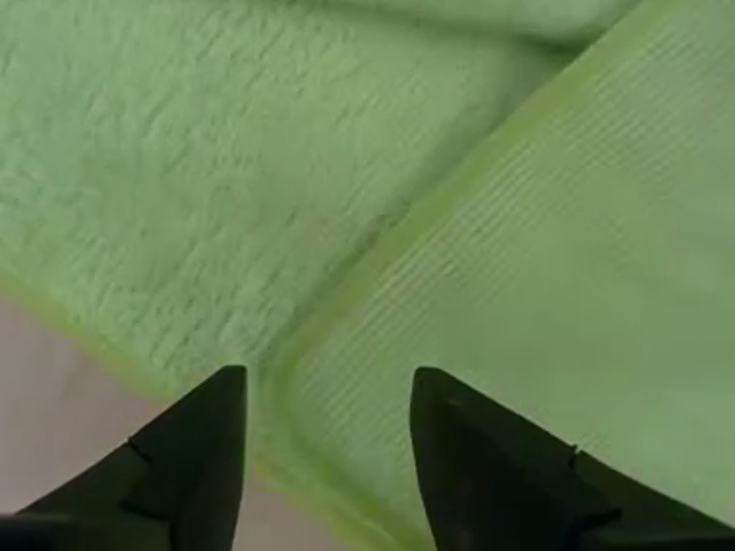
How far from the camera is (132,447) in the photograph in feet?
0.231

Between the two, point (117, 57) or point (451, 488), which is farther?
point (117, 57)

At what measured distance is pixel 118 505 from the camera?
57 mm

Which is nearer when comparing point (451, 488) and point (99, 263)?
point (451, 488)

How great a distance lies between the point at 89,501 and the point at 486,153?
0.346ft

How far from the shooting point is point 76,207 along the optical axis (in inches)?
4.81

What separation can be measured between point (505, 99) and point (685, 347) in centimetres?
6.5

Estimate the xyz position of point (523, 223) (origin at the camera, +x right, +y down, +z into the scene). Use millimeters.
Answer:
(32, -11, 137)

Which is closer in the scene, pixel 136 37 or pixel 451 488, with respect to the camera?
pixel 451 488

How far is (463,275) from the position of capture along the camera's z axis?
5.33 inches

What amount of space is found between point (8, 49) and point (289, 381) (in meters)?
0.090

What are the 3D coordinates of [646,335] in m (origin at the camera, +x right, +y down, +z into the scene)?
(0.058, 0.013, 0.142)

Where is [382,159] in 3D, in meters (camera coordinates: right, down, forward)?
(0.003, -0.024, 0.133)

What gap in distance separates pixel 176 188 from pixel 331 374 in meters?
0.050

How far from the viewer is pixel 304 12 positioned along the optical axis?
0.131 meters

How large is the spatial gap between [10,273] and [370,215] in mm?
76

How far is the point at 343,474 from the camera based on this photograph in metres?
0.130

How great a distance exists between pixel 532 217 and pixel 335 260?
0.042 meters

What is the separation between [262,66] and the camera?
129mm

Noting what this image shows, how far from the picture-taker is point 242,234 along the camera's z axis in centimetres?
12.8

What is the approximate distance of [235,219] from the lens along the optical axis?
0.419 ft
